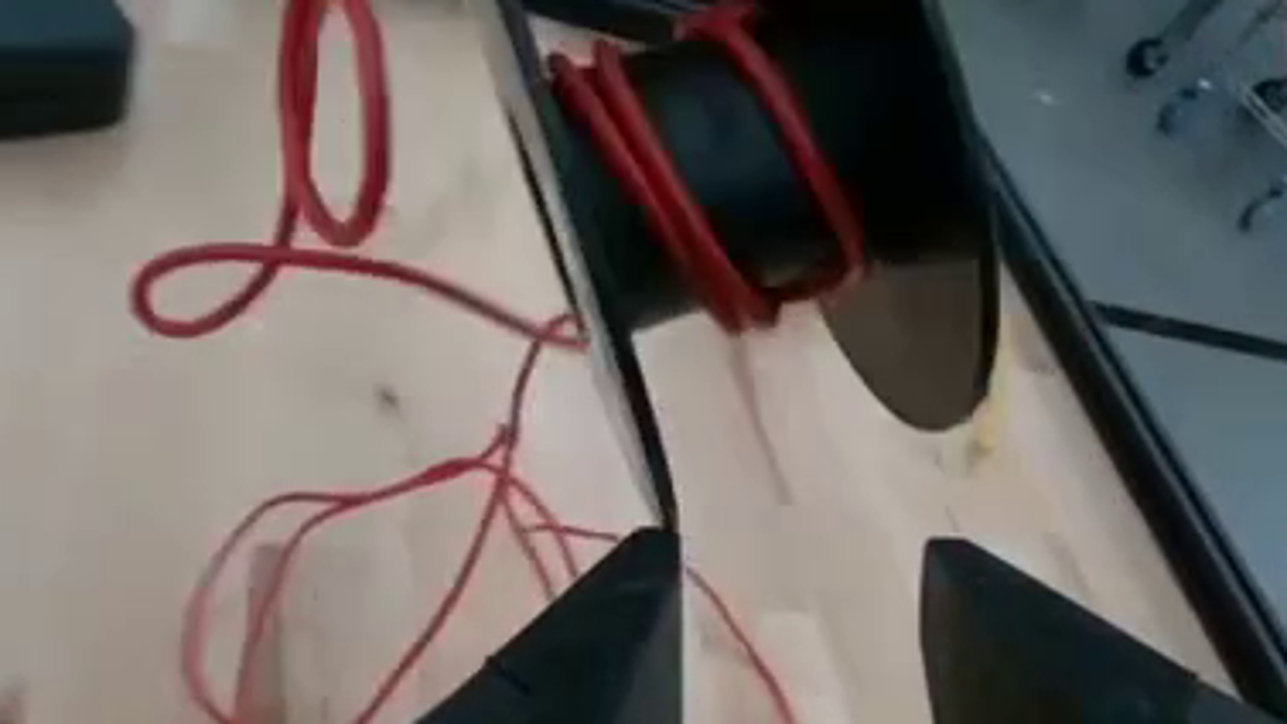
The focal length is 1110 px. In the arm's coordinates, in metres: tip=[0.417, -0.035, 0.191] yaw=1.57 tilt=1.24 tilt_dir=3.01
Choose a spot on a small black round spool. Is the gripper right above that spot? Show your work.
Small black round spool: at (848, 25)
Going straight down, the gripper lands at: (810, 577)
Offset right in the picture: about -0.014 m, ignoring height (the point only appears right of the landing spot because of the viewpoint)
Offset up in the picture: about 0.023 m
Picture right, in the arm's axes = (cos(yaw), sin(yaw)) = (cos(1.57), sin(1.57)) = (0.001, 1.000)
Picture up, in the arm's axes = (-sin(yaw), cos(yaw)) = (-1.000, 0.001)
Move = offset right * picture right + offset up * picture up = -0.014 * (0.001, 1.000) + 0.023 * (-1.000, 0.001) = (-0.023, -0.014) m
Goal = tip + move = (0.417, -0.035) + (-0.023, -0.014) = (0.394, -0.049) m
Length of the move = sqrt((-0.023)^2 + (-0.014)^2) = 0.027 m
Lined up (within 0.02 m)? 0.027 >= 0.02, so no
